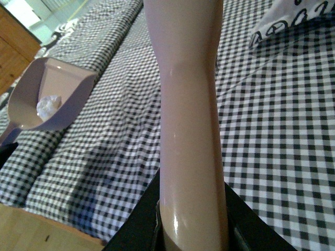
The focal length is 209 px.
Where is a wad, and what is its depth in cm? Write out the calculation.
Position in the image: (48, 106)
Endpoints: (38, 115), (58, 95)
Span in pixels = sqrt((58 - 38)^2 + (115 - 95)^2) = 28 px
Physical span ≈ 6.4 cm
Depth = focal length * physical span / span in pixels = 209 * 6.4 / 28 = 47.8 cm
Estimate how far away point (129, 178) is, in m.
0.497
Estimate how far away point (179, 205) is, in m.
0.067
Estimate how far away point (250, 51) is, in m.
0.554
